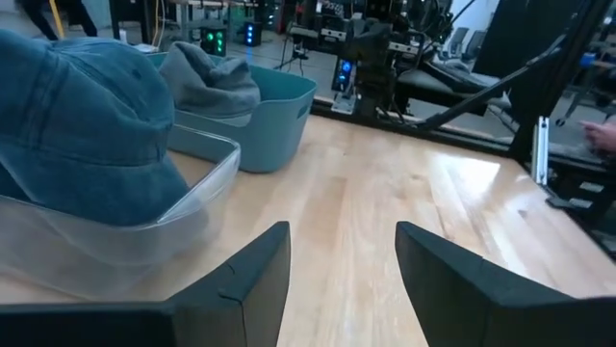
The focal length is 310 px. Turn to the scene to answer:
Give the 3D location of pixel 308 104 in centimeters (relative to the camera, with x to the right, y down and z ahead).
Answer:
(-0.3, -11.4, 49.3)

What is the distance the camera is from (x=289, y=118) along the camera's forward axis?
17.71 inches

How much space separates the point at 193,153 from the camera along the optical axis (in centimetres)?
46.4

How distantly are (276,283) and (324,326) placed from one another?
0.206 m

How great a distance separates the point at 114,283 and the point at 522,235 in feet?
1.608

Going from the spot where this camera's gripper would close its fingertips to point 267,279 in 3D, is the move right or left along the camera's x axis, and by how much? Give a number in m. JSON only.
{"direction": "left", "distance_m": 0.020}

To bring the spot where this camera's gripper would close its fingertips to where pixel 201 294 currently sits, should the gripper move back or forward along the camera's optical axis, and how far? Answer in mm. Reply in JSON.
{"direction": "back", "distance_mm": 50}

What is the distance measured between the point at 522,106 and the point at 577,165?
0.186 meters

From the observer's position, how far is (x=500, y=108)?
80.8cm

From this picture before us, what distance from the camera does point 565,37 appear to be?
1.947 feet

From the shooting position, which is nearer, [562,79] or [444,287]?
[444,287]

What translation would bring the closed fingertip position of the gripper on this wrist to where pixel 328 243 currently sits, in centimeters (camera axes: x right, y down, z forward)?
(1.1, 5.7, 24.6)

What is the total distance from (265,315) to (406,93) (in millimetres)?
1066

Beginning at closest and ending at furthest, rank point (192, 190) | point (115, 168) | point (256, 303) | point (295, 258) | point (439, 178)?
point (256, 303)
point (115, 168)
point (192, 190)
point (295, 258)
point (439, 178)

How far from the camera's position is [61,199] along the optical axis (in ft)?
0.690

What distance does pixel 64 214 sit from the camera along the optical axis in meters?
0.204

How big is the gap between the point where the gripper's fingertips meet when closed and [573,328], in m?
0.073

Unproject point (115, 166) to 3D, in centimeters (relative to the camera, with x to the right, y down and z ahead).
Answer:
(-13.9, -0.8, 22.0)

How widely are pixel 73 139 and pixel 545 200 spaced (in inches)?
26.44

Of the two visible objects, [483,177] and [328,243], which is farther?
[483,177]

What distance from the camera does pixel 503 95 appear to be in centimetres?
77.1

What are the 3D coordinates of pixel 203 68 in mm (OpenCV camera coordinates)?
(-155, -157, 451)

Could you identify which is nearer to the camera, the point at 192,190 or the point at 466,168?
the point at 192,190

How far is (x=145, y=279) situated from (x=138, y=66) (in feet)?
0.588

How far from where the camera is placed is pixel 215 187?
290mm

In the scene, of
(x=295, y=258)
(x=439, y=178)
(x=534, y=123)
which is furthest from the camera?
(x=534, y=123)

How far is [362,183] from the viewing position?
491 mm
